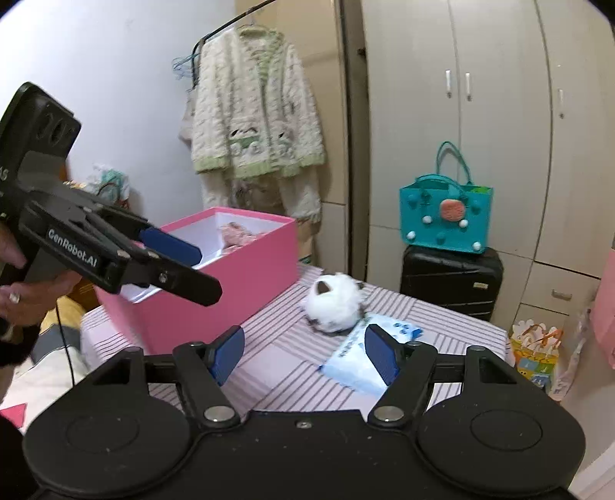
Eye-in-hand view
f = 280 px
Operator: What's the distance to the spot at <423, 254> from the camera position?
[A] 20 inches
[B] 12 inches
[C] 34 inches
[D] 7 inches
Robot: [C]
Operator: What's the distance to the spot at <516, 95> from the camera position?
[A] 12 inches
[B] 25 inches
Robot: [B]
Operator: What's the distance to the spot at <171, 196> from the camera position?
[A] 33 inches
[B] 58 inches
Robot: [B]
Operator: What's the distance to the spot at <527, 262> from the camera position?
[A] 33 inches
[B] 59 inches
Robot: [A]
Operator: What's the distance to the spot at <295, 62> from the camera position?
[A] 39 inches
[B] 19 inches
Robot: [A]
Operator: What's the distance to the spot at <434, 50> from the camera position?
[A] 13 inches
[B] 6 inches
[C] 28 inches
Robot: [C]
